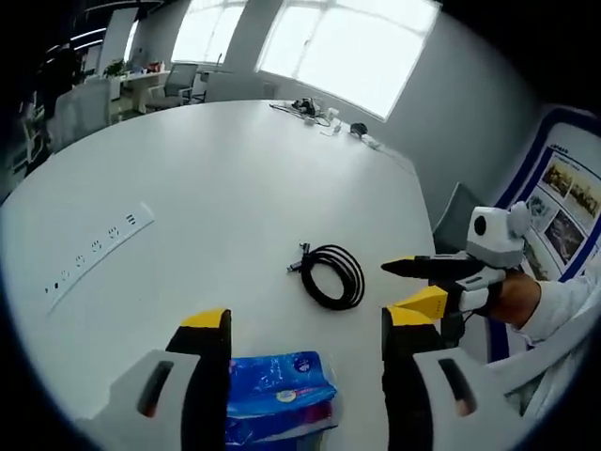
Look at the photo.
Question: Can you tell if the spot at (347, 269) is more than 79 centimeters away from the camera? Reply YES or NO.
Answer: NO

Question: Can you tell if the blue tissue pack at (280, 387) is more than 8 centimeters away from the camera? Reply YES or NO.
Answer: YES

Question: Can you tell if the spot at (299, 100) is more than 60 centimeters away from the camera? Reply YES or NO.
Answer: YES

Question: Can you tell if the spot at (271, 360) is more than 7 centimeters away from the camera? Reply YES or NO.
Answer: YES

